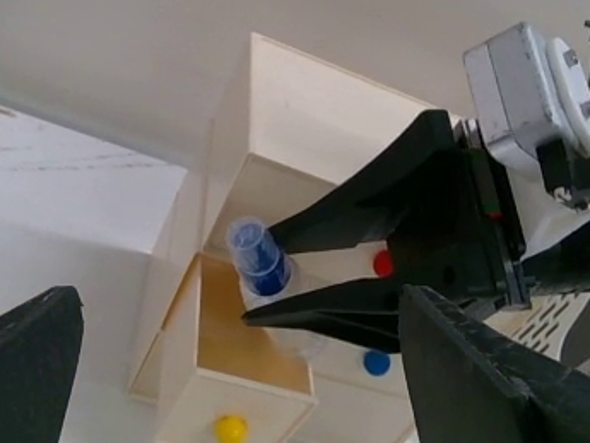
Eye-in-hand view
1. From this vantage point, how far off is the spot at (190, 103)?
74.6 centimeters.
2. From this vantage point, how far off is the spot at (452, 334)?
11.0 centimeters.
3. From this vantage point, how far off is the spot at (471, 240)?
26.3 centimeters.
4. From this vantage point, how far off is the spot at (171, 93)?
73.5 centimeters.
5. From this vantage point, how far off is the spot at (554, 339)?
65.4 centimeters.
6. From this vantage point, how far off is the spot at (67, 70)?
71.3 centimeters.
